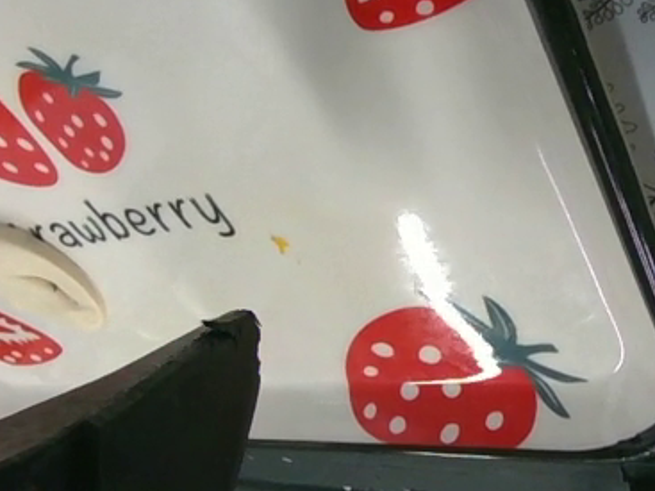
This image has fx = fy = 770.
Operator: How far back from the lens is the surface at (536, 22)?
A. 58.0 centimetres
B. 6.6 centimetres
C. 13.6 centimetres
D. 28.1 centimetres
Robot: C. 13.6 centimetres
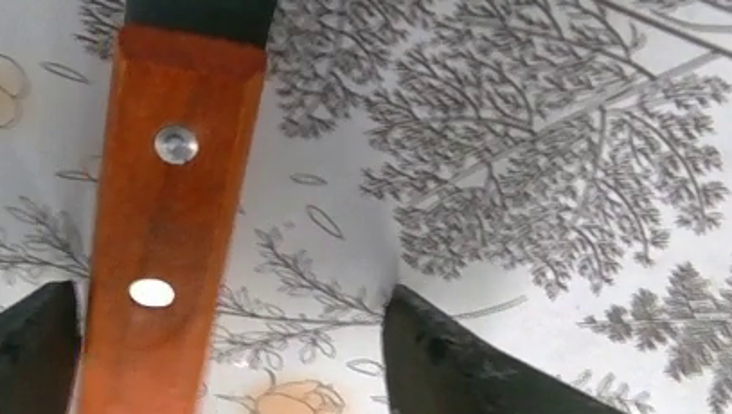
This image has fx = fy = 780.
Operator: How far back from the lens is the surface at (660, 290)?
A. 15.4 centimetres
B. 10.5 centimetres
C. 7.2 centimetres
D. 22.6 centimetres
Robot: A. 15.4 centimetres
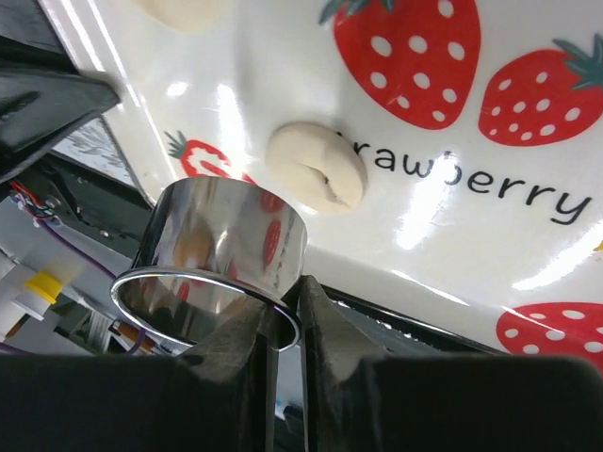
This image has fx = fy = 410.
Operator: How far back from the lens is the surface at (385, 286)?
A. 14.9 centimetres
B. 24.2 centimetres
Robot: B. 24.2 centimetres
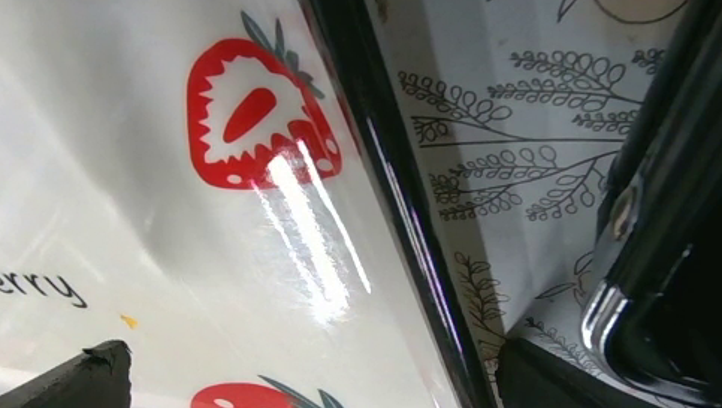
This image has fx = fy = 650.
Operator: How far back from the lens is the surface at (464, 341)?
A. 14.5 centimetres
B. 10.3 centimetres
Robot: A. 14.5 centimetres
